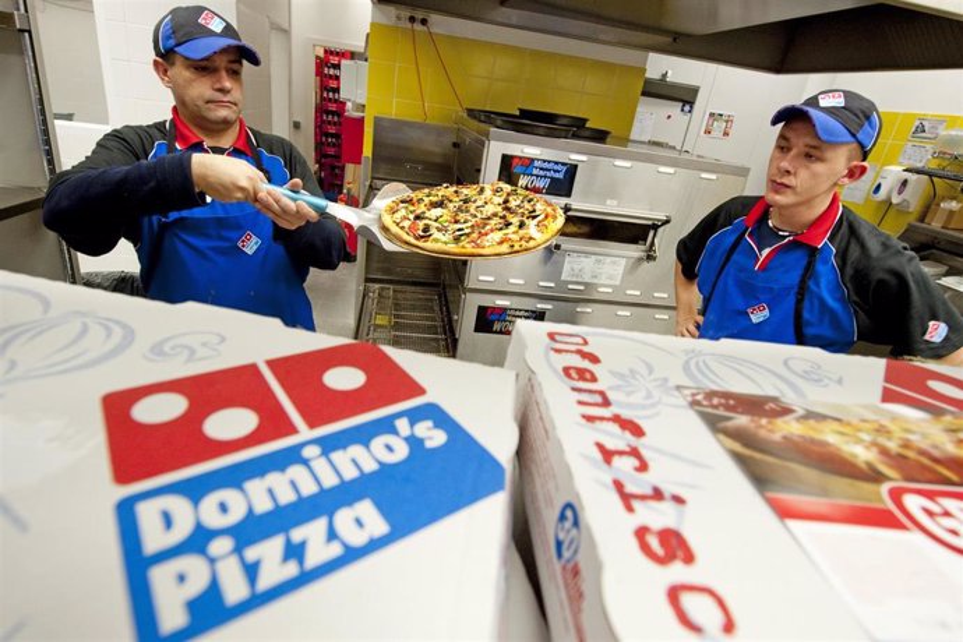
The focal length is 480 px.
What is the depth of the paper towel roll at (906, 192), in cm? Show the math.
Edges: (913, 173), (902, 211)
True size ≈ 26.3 cm
Size in the image = √((913 − 902)² + (211 − 173)²) = 40 px
Depth = focal length × true size / size in the image = 480 × 26.3 / 40 = 315.6 cm
